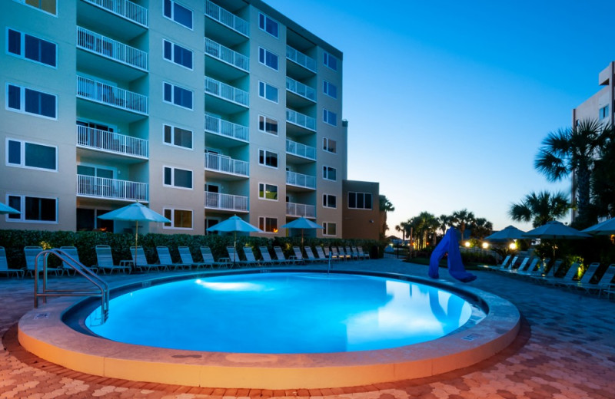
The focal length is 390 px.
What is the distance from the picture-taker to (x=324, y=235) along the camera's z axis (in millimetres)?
28562

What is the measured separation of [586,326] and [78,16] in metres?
21.5

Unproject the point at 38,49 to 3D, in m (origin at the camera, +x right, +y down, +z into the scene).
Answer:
(-10.65, -5.96, 15.50)

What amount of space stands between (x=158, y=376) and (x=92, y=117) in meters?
18.0

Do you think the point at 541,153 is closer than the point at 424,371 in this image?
No

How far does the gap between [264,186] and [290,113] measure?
19.4ft

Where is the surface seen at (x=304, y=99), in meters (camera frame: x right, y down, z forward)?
(-0.25, -7.18, 27.98)

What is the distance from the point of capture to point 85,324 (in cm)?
637

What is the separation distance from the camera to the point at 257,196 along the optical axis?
2380 cm

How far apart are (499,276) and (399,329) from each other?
31.9 feet

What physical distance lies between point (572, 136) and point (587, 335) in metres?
13.6

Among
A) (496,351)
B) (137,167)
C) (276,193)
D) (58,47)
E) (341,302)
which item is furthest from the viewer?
(276,193)

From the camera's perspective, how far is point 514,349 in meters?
4.89

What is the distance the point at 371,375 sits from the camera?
3.67 metres

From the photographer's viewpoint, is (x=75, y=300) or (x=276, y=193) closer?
(x=75, y=300)

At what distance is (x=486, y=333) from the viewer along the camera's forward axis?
4980 mm

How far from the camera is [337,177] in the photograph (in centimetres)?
2998

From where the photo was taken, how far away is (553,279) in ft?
39.2

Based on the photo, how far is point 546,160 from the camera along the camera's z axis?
1755cm

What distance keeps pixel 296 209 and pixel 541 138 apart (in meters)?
14.9

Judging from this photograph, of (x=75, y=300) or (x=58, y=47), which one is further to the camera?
(x=58, y=47)

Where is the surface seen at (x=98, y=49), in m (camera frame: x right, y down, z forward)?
(-9.36, -6.71, 17.47)

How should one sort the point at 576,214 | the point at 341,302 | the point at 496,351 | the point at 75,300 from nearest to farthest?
1. the point at 496,351
2. the point at 75,300
3. the point at 341,302
4. the point at 576,214
